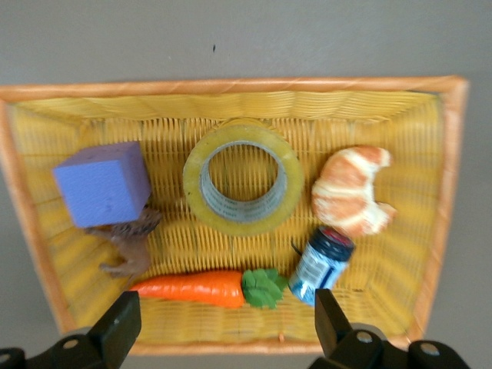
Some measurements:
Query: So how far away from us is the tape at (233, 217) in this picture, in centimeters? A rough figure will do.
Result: 30 centimeters.
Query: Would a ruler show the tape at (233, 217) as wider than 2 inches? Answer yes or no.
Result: Yes.
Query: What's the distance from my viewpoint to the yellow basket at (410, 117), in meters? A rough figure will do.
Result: 0.27 meters.
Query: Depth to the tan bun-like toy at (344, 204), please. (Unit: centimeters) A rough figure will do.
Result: 29 centimeters.
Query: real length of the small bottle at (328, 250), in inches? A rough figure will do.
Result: 3 inches.
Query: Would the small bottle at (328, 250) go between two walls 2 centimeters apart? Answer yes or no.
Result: No.
